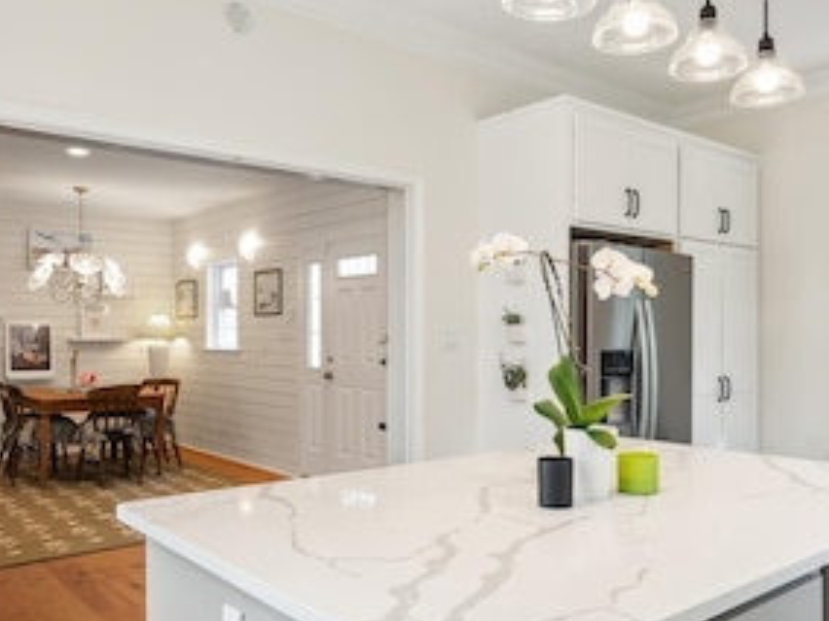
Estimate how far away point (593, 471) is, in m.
1.861
